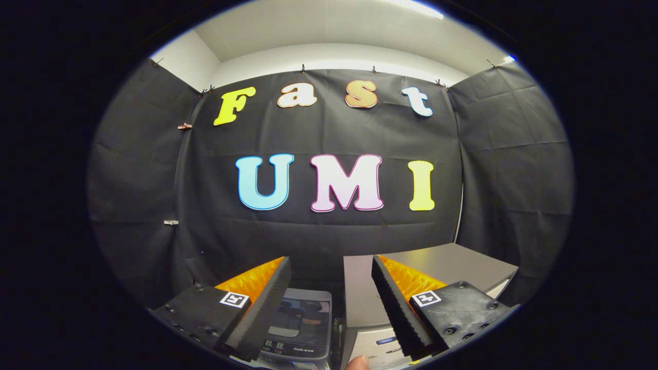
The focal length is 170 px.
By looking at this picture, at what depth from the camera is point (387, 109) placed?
0.861 meters

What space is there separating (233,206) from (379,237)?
80.5 centimetres

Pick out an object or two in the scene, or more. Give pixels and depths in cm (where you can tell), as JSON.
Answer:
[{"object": "grey cabinet", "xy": [452, 262], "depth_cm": 30.2}, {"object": "small washer", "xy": [300, 329]}]

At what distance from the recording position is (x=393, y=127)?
2.808ft

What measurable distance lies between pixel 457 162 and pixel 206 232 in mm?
1630

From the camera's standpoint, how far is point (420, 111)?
85.6 centimetres

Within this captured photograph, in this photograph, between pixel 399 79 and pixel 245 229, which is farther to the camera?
pixel 399 79

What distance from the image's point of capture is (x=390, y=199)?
0.831 m

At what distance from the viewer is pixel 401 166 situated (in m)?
0.841

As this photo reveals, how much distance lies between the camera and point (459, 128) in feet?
2.726

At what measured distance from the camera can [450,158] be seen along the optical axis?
0.839m

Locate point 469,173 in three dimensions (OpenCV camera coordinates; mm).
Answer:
(830, -131, 782)

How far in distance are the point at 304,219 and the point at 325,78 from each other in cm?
102.1

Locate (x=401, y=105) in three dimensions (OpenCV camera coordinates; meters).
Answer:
(0.417, -0.617, 0.859)

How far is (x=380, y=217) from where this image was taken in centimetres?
82.6

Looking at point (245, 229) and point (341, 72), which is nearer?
point (245, 229)

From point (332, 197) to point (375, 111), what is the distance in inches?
24.33
